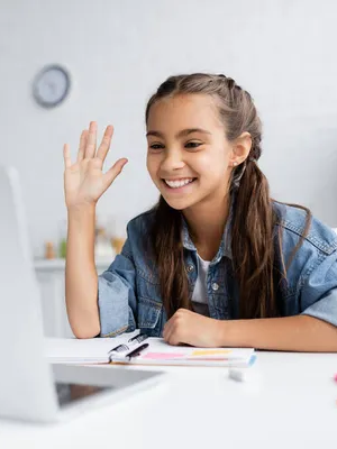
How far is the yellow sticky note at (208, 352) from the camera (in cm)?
101.2
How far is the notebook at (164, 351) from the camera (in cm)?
101.6
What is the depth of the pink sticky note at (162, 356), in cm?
100.6
